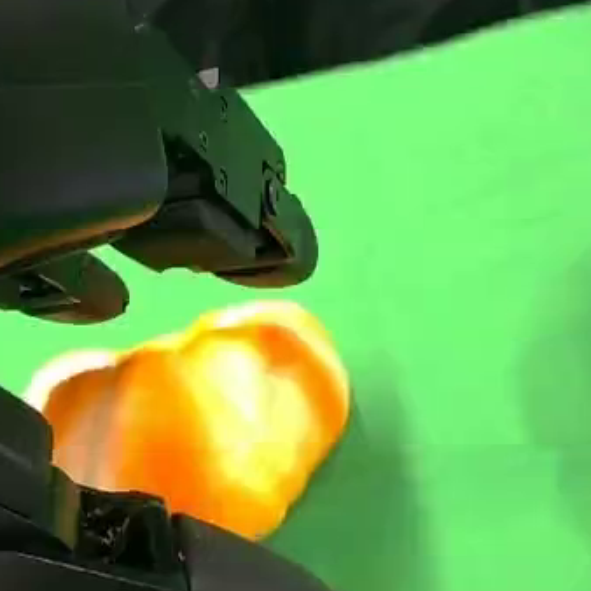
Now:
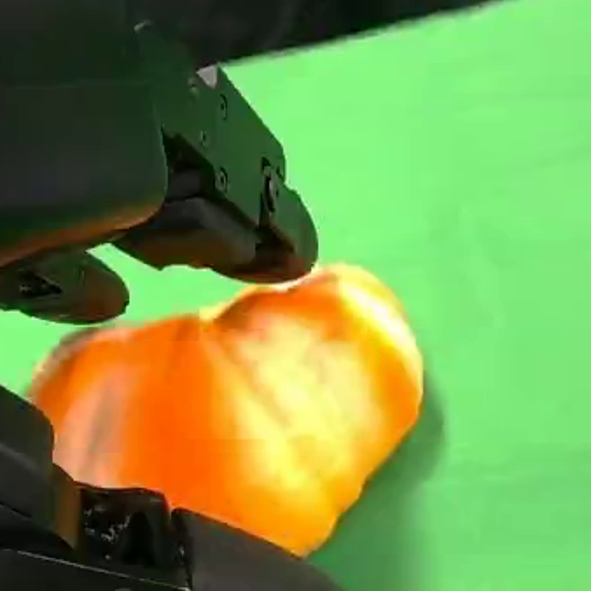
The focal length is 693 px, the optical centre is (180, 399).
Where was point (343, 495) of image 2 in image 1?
[291, 491]
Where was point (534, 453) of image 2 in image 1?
[435, 452]
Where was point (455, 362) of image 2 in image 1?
[373, 379]
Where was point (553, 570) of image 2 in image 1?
[450, 542]
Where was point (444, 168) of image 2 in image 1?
[361, 209]
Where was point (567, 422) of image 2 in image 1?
[460, 426]
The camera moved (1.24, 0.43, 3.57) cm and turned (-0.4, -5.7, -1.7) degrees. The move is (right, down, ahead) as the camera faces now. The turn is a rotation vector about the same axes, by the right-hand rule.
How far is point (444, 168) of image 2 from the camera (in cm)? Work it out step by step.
Same point in image 1: (361, 209)
Lens distortion: small
With the camera's turn undone = (361, 209) rotated by (0.4, 5.7, 1.7) degrees = (443, 204)
Shift in y = 204 - 168 = 36 px
Pixels from centre = 204 - 399 = -195 px
Depth = (focal length * move down - pixels from centre * move ahead) / shift = (693 * 0.43 - (-195) * 3.57) / 36 = (297.99 - (-696.15)) / 36 = 994.14 / 36 = 27.6 cm
